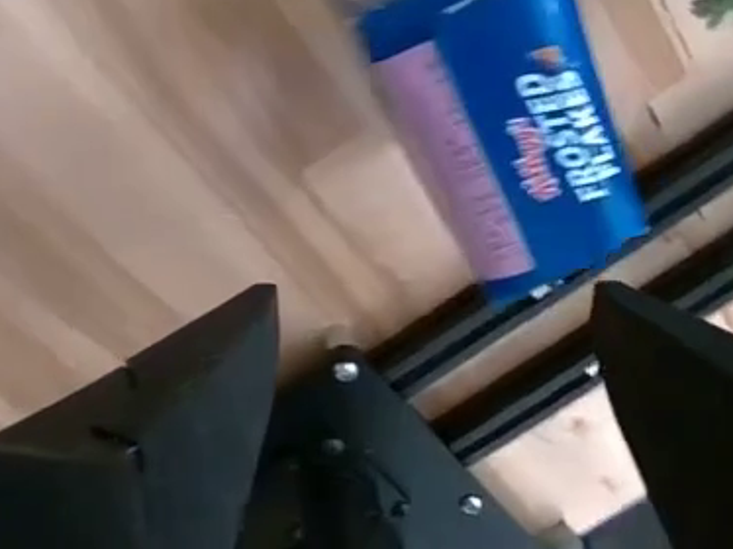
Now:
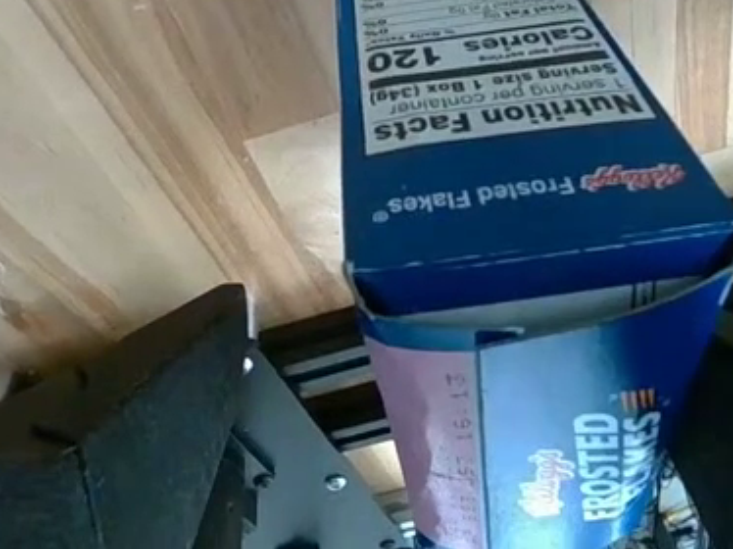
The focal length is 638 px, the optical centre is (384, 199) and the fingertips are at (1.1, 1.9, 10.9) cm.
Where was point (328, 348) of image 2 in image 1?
[419, 347]
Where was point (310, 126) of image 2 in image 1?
[350, 143]
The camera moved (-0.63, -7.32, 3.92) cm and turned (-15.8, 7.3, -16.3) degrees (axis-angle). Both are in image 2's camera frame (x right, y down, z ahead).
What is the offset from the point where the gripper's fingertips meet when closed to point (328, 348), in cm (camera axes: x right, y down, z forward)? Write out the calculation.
Same point in image 1: (419, 347)
Lens distortion: small
With the camera's turn undone = (419, 347) rotated by (15.8, -7.3, 16.3) degrees = (321, 163)
Shift in y = 163 - 348 = -185 px
Pixels from centre = 163 - 199 = -36 px
Depth = (focal length · move down - pixels from centre · move ahead) / shift = (638 · (-7.32) - (-36) · 3.92) / (-185) = (-4670.16 - (-141.12)) / (-185) = -4529.04 / (-185) = 24.5 cm
Right of the camera = (x - centre x) · depth / focal length = (328 - 384) · 24.5 / 638 = -2.2 cm
Down from the camera = (y - centre y) · depth / focal length = (348 - 199) · 24.5 / 638 = 5.7 cm
From the fingertips = (right, down, depth) - fingertips = (-2.2, 5.7, 24.5) - (1.1, 1.9, 10.9) = (-3.3, 3.8, 13.6) cm
Between the fingers? no
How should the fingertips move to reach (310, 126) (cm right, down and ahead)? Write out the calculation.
Same point in image 1: (350, 143)
Lens distortion: small
With the camera's turn undone = (350, 143) rotated by (15.8, -7.3, 16.3) degrees = (308, -64)
Shift in y = -64 - 126 = -190 px
Pixels from centre = -64 - 199 = -263 px
Depth = (focal length · move down - pixels from centre · move ahead) / shift = (638 · (-7.32) - (-263) · 3.92) / (-190) = (-4670.16 - (-1030.96)) / (-190) = -3639.2 / (-190) = 19.2 cm
Right of the camera = (x - centre x) · depth / focal length = (310 - 384) · 19.2 / 638 = -2.2 cm
Down from the camera = (y - centre y) · depth / focal length = (126 - 199) · 19.2 / 638 = -2.2 cm
From the fingertips = (right, down, depth) - fingertips = (-2.2, -2.2, 19.2) - (1.1, 1.9, 10.9) = (-3.3, -4.1, 8.3) cm
Between the fingers? no
